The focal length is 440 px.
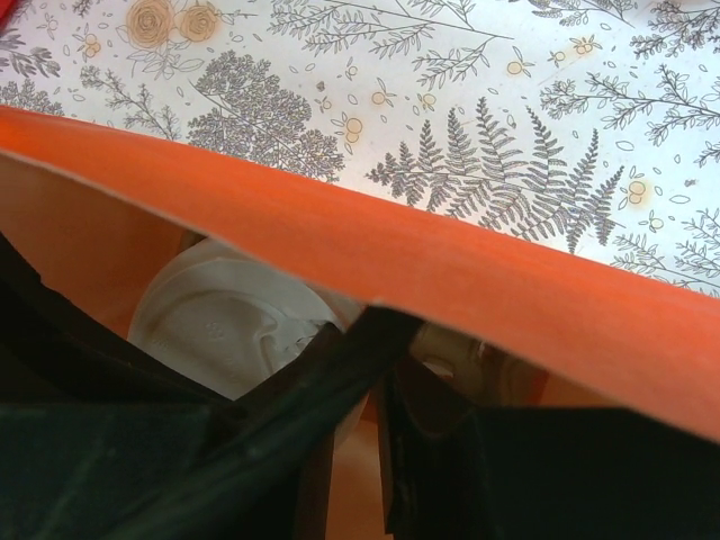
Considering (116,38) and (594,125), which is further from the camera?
(116,38)

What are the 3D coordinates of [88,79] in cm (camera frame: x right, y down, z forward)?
(-21.0, -15.1, 33.7)

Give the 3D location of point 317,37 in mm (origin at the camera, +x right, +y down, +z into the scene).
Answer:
(-29, -163, 302)

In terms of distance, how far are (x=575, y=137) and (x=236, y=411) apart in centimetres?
27.3

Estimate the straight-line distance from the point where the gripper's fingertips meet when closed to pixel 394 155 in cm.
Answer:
17.6

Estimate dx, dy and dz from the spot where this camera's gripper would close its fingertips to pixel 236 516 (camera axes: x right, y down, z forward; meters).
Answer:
(-0.010, 0.004, -0.108)

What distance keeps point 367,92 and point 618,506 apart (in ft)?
0.987

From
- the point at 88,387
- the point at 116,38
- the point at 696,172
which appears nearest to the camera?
the point at 88,387

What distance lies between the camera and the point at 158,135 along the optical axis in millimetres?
326

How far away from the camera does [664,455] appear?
0.031m

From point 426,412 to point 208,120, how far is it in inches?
11.95

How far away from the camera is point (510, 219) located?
0.280 meters

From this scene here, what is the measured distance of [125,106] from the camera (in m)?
0.331

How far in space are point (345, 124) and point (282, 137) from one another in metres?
0.046

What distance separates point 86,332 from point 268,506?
6.6 centimetres

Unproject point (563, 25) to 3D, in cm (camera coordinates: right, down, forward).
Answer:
(12.6, -15.6, 27.2)

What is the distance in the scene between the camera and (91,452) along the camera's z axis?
0.032 meters

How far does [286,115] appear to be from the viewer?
0.307 metres

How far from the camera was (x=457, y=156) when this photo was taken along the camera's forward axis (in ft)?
0.938

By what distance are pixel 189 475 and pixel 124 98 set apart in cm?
37.4

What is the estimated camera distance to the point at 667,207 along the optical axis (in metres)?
0.263

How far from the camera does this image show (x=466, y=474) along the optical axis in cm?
3.5

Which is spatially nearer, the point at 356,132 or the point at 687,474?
the point at 687,474

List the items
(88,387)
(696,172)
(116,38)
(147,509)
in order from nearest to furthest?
(147,509) < (88,387) < (696,172) < (116,38)

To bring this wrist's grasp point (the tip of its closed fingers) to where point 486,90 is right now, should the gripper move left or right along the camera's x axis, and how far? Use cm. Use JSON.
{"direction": "right", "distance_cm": 8.2}

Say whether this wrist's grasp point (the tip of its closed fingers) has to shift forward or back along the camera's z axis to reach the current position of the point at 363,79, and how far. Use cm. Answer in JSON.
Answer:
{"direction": "forward", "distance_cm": 14.7}

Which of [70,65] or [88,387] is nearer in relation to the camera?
[88,387]
